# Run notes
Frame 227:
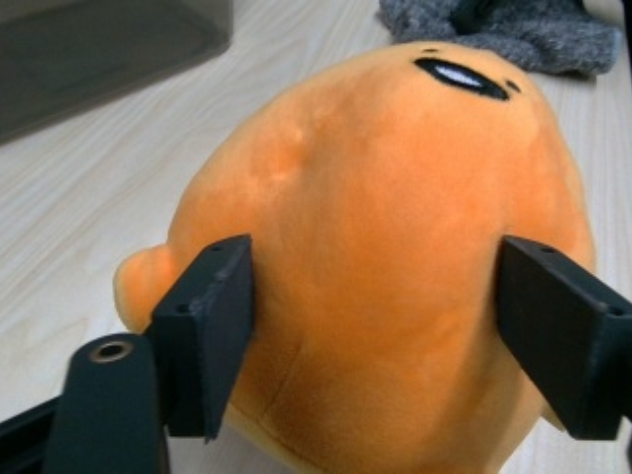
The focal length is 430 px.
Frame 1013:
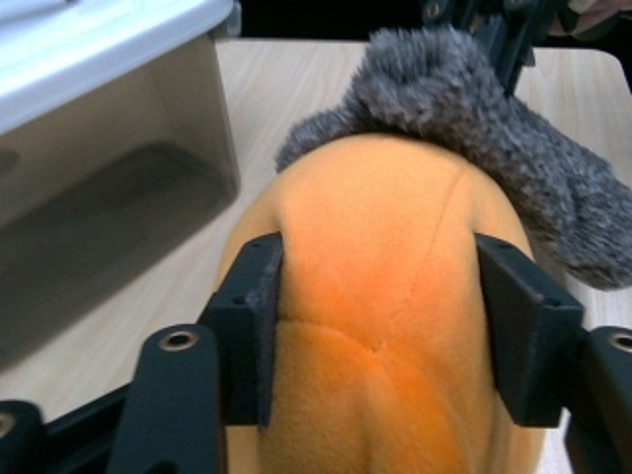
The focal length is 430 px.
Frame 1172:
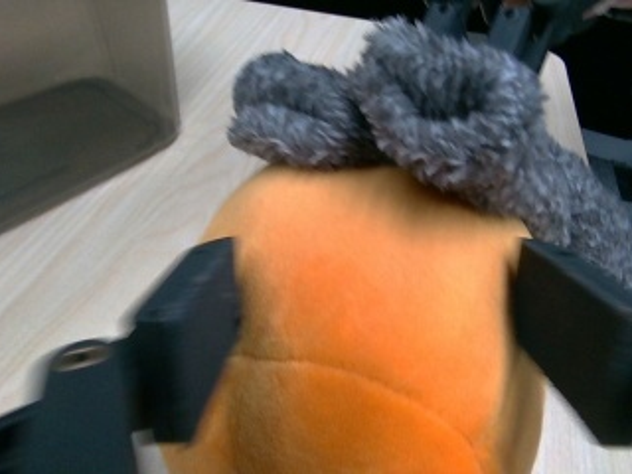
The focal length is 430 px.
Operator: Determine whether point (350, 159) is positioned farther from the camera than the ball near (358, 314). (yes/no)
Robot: Yes
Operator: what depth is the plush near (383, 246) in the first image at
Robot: 8.5 cm
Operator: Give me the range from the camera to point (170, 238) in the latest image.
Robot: 23.8 cm
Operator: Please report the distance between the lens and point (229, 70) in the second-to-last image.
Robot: 43.6 cm
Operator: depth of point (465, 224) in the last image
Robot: 10.9 cm
